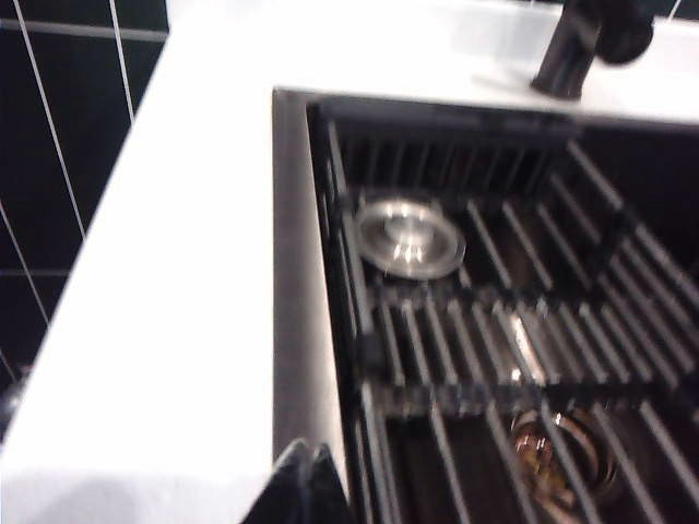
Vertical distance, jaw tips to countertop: 0.069 m
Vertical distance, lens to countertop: 0.161 m
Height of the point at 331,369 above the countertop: 0.000 m
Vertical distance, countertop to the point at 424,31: 0.023 m
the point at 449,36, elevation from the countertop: 0.021 m
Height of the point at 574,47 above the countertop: 0.047 m
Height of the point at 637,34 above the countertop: 0.076 m
